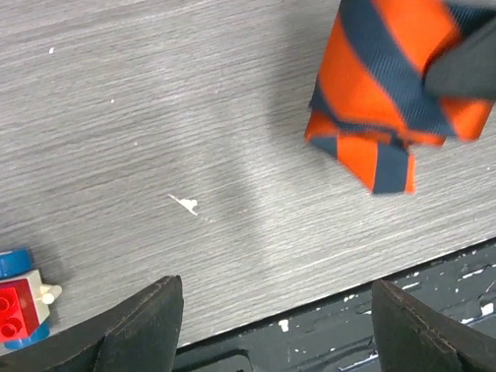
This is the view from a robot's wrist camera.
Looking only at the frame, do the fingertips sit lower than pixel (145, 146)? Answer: yes
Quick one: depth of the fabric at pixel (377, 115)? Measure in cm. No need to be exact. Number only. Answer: 20
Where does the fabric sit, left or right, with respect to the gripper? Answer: right
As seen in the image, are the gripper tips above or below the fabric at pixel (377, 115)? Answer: below
